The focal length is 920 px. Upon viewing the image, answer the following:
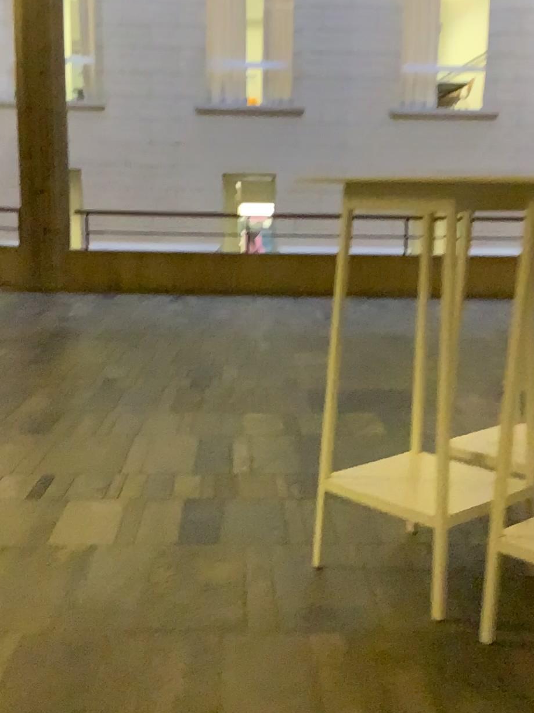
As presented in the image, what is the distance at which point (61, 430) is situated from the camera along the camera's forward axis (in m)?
4.41

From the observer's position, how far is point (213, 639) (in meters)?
2.41

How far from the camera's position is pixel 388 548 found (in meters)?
3.03

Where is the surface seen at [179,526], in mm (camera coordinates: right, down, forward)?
(-304, 586, 3204)

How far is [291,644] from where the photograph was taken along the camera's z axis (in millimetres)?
2386

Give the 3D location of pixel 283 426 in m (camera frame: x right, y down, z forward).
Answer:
(0.08, 0.34, 4.49)

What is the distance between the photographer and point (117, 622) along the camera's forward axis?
2.49 metres

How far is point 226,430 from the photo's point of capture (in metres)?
4.41

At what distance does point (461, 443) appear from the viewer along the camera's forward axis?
2.97 metres

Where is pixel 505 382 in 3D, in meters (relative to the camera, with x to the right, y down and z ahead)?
(0.60, 0.07, 2.33)

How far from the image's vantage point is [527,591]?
8.79ft

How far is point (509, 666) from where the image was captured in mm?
2277
